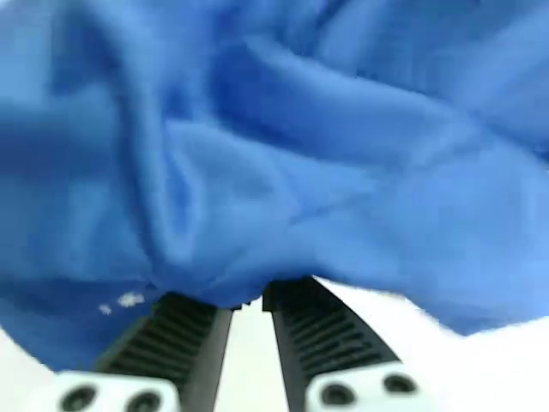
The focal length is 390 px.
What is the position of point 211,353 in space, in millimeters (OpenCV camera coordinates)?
(-15, 35, 93)

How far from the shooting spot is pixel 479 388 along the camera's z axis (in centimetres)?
16.0

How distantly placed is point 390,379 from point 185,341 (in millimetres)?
46

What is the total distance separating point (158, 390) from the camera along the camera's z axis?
0.072m

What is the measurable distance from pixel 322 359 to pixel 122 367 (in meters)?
0.042

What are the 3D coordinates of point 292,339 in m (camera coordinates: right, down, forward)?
(0.004, 0.032, 0.092)

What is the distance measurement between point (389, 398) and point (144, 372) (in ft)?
0.159

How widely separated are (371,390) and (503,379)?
0.394ft

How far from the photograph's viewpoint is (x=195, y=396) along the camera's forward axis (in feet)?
0.264

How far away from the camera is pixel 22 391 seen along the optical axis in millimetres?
185

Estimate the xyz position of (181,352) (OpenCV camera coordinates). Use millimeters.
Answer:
(-21, 33, 87)

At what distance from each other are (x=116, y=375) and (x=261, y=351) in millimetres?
96

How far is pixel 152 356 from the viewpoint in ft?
0.277

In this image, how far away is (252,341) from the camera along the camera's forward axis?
0.166 m

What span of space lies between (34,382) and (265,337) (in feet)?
0.377

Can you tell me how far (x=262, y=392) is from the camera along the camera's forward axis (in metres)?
0.170

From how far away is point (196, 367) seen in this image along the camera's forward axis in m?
0.084

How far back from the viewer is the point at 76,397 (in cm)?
7.1
